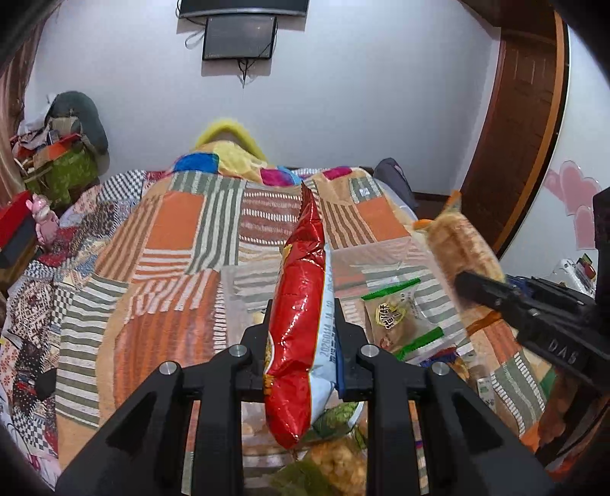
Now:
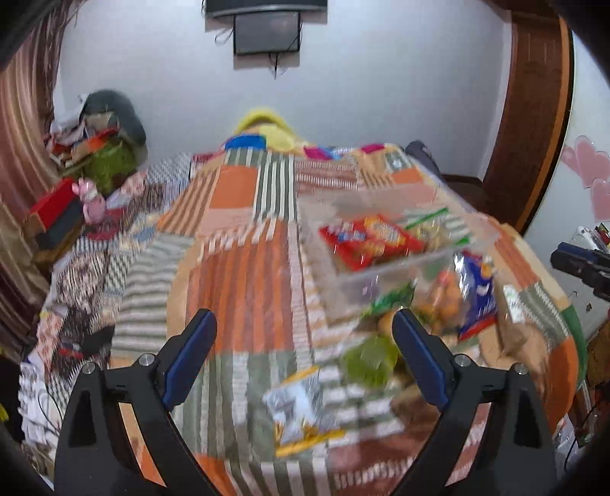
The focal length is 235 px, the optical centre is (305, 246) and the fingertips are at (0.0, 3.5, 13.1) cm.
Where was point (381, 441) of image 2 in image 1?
out of view
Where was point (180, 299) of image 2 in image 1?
[108, 366]
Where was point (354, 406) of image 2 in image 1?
out of view
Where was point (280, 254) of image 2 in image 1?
[204, 331]
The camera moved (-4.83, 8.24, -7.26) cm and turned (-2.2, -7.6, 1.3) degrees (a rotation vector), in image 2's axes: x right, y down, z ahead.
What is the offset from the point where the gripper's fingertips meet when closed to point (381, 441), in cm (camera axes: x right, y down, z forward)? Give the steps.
Match in image 1: out of view, so can't triangulate
Depth by eye ≈ 14.8 cm
Right of the camera ≈ 6.8 cm
Down from the camera ≈ 17.5 cm
From the fingertips = (right, down, depth) − fingertips = (6.8, 17.5, 14.8) − (0.0, 3.5, 13.1) = (6.8, 14.0, 1.7) cm
Between the fingers? no
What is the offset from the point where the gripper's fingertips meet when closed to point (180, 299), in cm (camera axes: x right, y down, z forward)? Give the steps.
Match in image 1: (108, 366)
Lens distortion: too large to triangulate
Depth by eye ≈ 31.3 cm
Right of the camera ≈ -18.9 cm
Down from the camera ≈ 8.0 cm
From the fingertips = (right, down, depth) − fingertips = (-18.9, 8.0, 31.3) − (0.0, 3.5, 13.1) = (-18.9, 4.5, 18.2) cm
Between the fingers? no
